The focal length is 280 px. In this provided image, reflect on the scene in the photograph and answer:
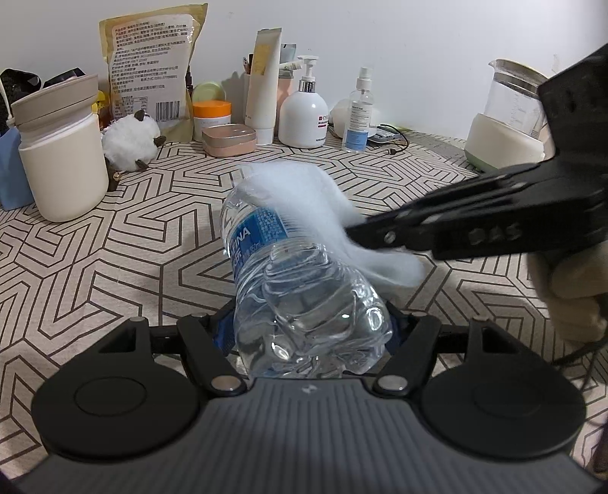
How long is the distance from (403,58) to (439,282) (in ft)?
1.803

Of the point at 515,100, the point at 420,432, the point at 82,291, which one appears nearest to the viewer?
the point at 420,432

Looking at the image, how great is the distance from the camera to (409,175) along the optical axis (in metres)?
0.376

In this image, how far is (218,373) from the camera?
6.3 centimetres

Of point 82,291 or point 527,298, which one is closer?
point 82,291

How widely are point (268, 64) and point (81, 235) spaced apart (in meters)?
0.315

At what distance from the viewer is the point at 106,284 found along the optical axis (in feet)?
0.521

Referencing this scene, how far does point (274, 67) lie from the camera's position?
0.343m

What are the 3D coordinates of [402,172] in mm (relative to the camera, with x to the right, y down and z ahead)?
(134, -90, 380)

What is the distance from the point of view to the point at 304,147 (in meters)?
0.408

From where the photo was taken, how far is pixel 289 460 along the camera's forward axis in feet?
0.128

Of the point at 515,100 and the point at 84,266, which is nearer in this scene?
the point at 84,266

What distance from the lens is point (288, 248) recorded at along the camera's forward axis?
4.52 inches

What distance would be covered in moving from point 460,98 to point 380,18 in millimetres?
296

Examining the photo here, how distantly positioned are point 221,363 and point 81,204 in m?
0.250

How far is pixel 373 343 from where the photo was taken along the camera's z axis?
0.096m

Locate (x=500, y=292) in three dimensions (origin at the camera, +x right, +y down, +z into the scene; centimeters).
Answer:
(16.2, 4.8, 19.6)
